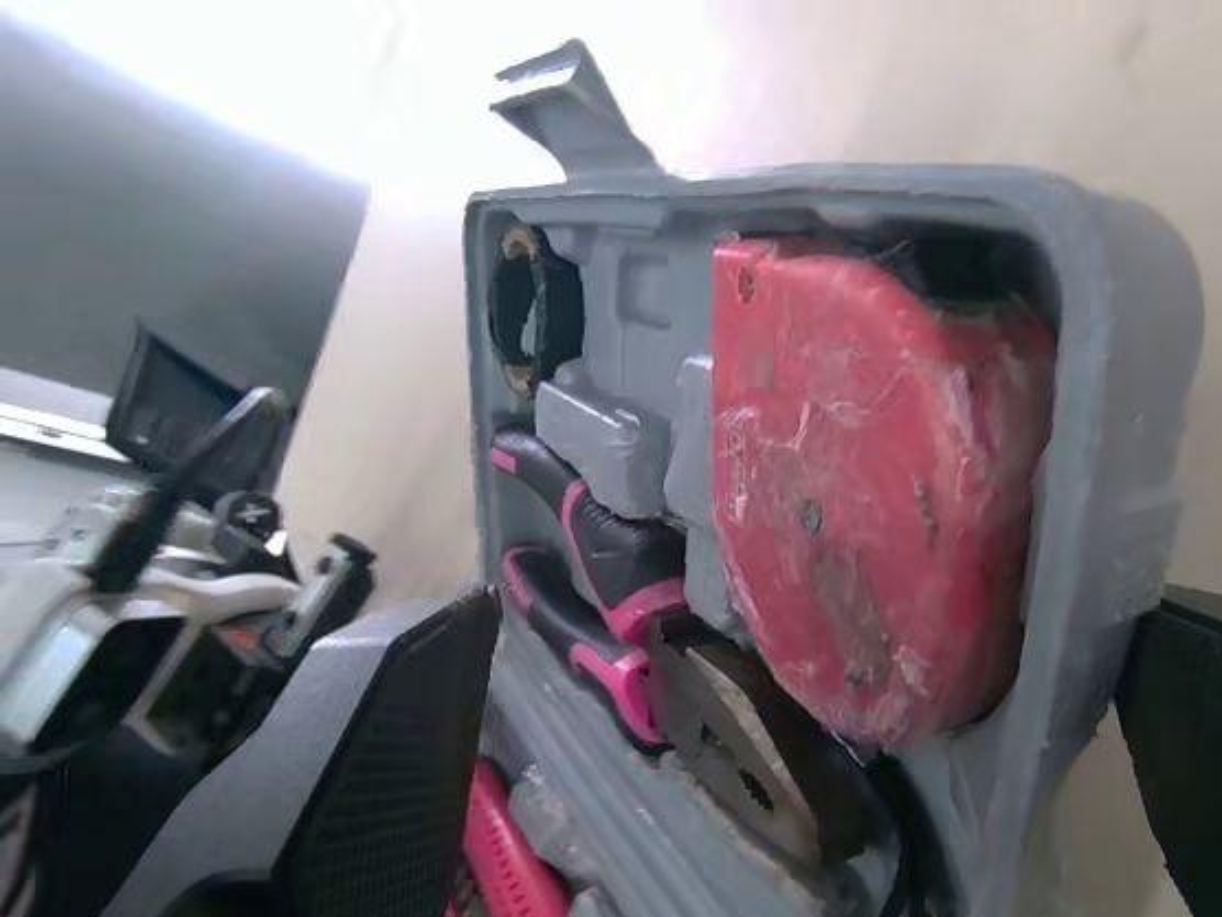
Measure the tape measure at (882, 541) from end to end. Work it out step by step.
Actual span ≈ 5.2 cm
Opposite edges: (882, 258), (882, 748)
Span in the image = 748 − 258 = 490 px
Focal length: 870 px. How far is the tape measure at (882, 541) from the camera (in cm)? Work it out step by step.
Distance = focal length × actual span ÷ span in the image = 870 × 5.2 ÷ 490 = 9.2 cm
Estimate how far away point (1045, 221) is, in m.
0.071
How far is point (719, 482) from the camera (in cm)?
12.0
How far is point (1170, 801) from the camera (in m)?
0.083
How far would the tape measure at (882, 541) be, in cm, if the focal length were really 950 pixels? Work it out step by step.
Distance = focal length × actual span ÷ span in the image = 950 × 5.2 ÷ 490 = 10.1 cm
